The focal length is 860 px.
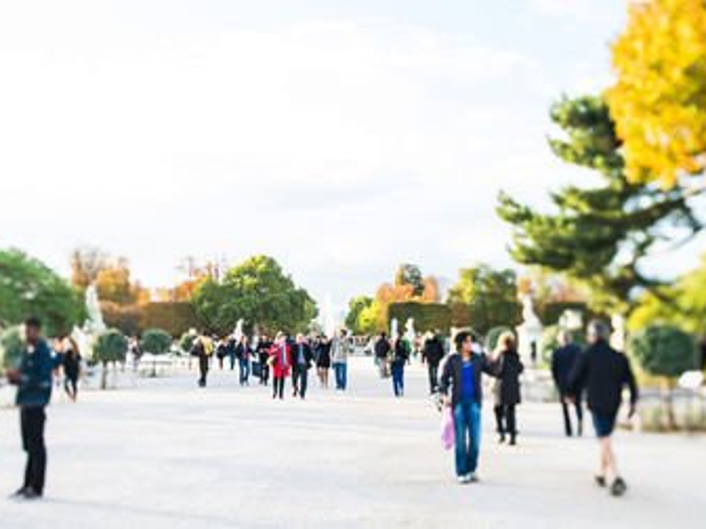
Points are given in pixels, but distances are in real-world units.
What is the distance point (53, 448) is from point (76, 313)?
7906mm

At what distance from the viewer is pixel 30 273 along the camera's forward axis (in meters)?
13.8

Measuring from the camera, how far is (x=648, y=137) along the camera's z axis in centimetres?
694

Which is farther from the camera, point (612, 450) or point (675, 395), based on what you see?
point (612, 450)

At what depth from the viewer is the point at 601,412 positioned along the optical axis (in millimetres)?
9119

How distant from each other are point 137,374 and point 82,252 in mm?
22461

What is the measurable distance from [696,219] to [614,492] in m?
3.44

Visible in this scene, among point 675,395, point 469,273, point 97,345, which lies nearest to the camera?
point 675,395

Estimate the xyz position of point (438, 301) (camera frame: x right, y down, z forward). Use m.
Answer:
(1.45, 0.65, 15.50)

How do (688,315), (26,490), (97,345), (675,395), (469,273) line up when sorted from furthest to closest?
(97,345) > (469,273) > (26,490) > (675,395) > (688,315)

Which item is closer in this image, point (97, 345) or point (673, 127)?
point (673, 127)

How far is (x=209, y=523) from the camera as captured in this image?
305 inches

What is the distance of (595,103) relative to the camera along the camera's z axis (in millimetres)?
8805

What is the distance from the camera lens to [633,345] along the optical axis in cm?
771

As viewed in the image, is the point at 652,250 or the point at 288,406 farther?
the point at 288,406

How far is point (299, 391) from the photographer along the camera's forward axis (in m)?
28.0

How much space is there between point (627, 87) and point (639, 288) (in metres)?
1.64

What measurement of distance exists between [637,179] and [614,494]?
325 centimetres

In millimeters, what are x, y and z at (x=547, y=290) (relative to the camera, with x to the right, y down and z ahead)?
(2086, 289, 9804)

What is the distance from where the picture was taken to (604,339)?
8.83m

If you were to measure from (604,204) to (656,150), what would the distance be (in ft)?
4.42

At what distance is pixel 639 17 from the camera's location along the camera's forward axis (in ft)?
22.6

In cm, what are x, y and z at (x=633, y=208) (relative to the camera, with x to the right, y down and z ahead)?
(224, -45, 737)
